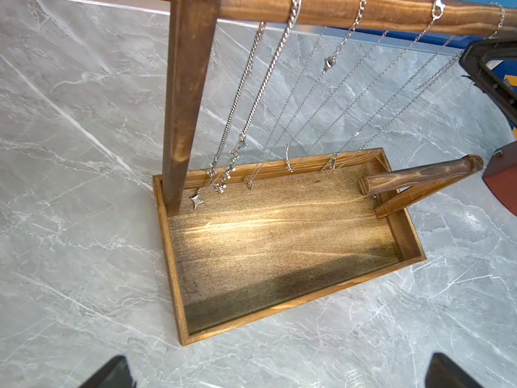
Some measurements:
Is the post at column 195, row 5 on the gripper's right or left side?
A: right
B: left
B: left

How far left/right must the TCP travel to sit in line with the jewelry display stand at column 279, row 243? In cm, please.
Left: 0.1 centimetres

In the wrist image, what vertical offset does the post at column 195, row 5 have from the end effector's pointing axis?
A: down: 9.7 centimetres
B: up: 9.7 centimetres
B: up: 9.7 centimetres

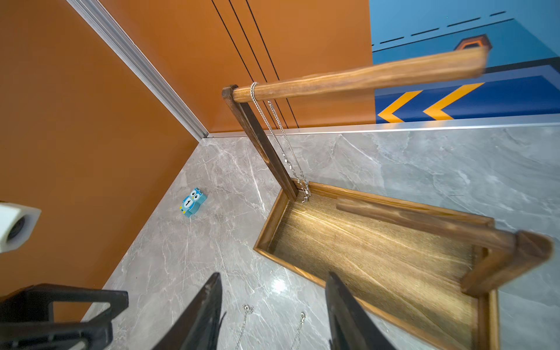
Is the brown wooden jewelry display stand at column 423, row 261 on the gripper's right or left side?
A: left
B: right
B: right

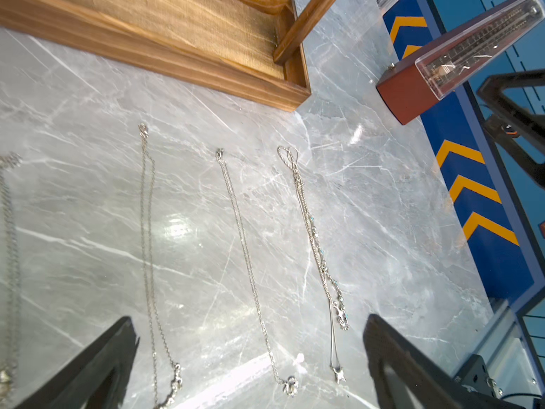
Is the brown jewelry display stand at column 206, row 36 on the gripper's right or left side?
A: right
B: left
B: left

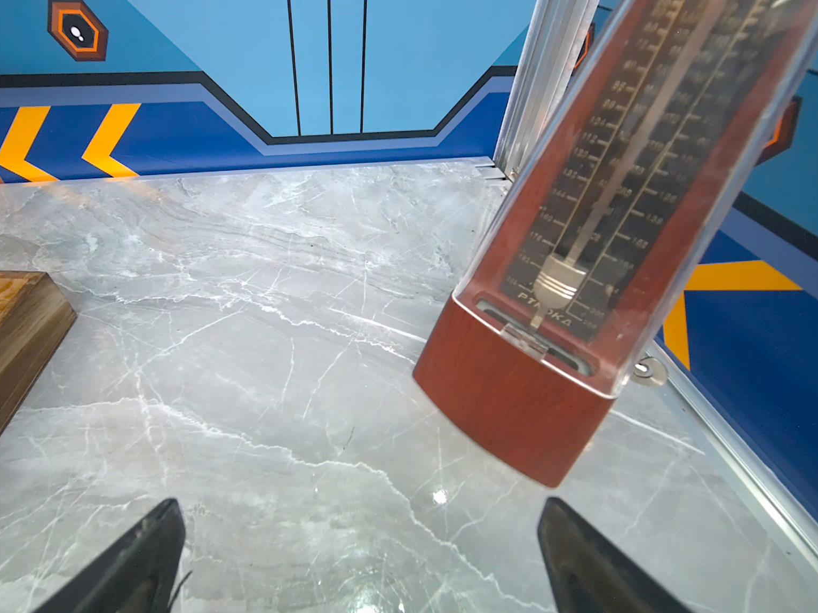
Is the hexagon badge at column 79, row 30 on the gripper's right or left side?
A: left
B: right
A: left

